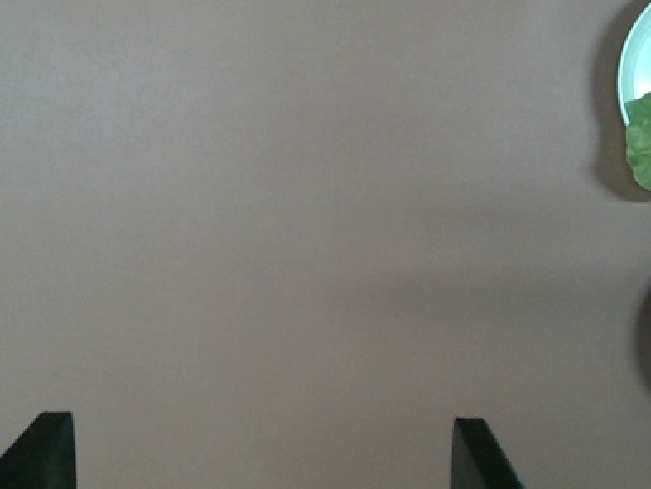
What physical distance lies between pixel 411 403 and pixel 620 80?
1.220ft

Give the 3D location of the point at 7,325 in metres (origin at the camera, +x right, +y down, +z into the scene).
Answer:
(-0.313, 0.080, 0.624)

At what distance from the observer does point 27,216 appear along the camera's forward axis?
1.997 feet

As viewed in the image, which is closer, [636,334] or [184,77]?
[184,77]

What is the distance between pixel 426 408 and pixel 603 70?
0.376m

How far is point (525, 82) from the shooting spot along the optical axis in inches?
24.27

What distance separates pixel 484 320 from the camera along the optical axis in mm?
652

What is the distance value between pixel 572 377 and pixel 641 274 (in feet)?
0.409

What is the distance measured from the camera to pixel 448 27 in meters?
0.604

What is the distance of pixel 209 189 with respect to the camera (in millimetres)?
615

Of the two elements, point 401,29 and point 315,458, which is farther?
point 315,458

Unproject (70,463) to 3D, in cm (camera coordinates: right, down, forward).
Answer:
(-5.9, 5.1, 14.9)

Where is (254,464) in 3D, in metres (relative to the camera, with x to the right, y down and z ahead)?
(-0.073, 0.223, 0.662)

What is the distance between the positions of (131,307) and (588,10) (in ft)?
1.732

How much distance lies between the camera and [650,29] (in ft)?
1.982

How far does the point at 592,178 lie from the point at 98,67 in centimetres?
49.0

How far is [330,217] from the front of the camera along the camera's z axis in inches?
24.65

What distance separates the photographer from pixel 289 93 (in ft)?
1.982

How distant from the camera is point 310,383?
0.652 metres

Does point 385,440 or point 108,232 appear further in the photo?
point 385,440

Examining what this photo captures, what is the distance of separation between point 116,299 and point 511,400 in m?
0.408
